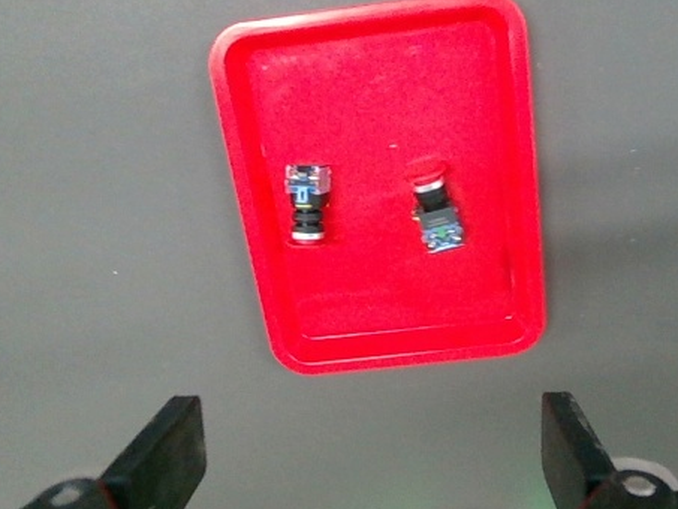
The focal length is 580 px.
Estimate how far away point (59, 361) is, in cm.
60.2
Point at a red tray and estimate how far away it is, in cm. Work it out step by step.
Location: (371, 90)
Edges: (363, 7), (405, 363)
Apparent size = sqrt((405 - 363)^2 + (363 - 7)^2) = 358 px
Real size: about 33.1 cm
Depth = focal length * real size / apparent size = 580 * 33.1 / 358 = 53.6 cm
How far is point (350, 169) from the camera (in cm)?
53.7
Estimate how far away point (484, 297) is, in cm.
57.0
